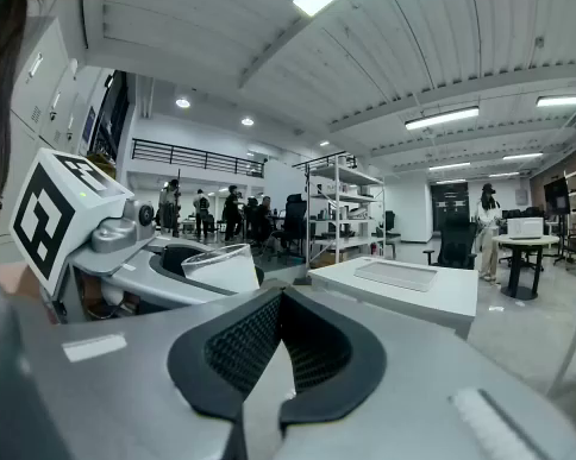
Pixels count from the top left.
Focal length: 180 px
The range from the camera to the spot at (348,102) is 1813 mm.
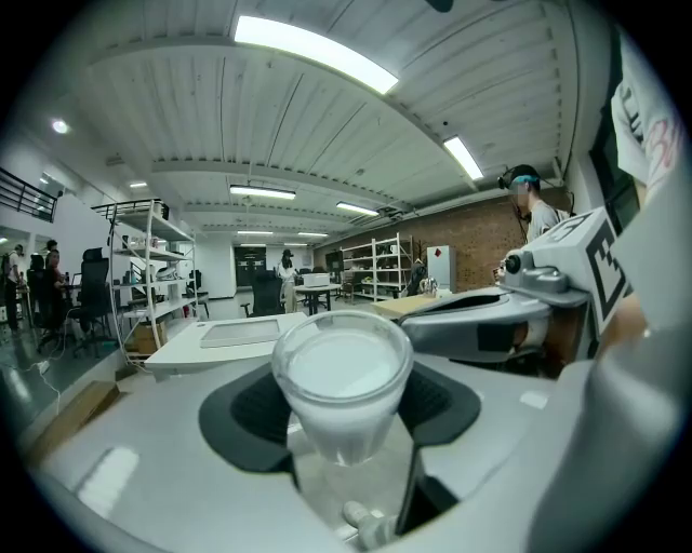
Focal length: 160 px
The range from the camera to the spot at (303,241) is 4640 mm.
